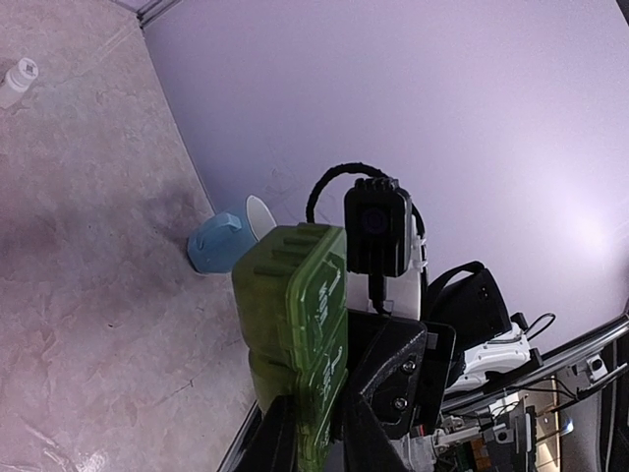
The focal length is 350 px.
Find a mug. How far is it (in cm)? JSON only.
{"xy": [232, 231], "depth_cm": 40.7}
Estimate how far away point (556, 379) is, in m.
0.576
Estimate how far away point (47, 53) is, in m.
0.289
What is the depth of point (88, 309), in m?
0.267
